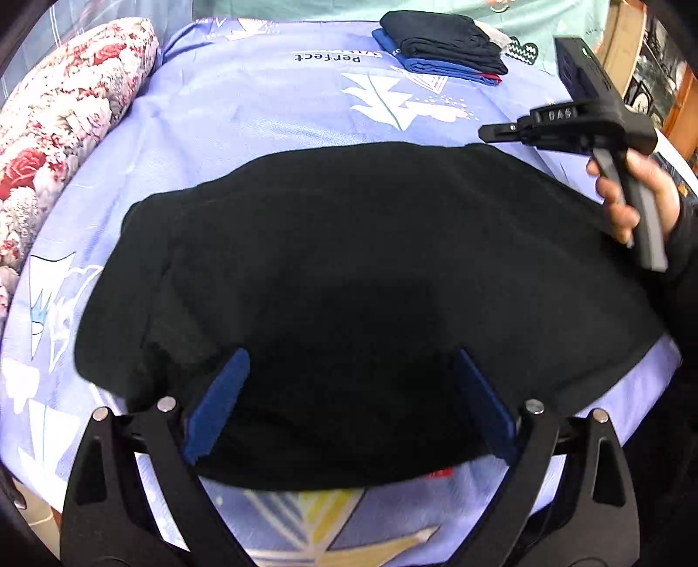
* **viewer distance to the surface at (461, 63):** 330 mm
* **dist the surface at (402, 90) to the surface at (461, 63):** 161 mm
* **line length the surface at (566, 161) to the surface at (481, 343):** 392 mm
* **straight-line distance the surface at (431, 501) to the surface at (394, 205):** 152 mm
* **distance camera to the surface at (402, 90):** 316 mm
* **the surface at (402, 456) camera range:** 97 mm
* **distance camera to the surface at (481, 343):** 120 mm
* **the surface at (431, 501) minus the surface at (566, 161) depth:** -205 mm
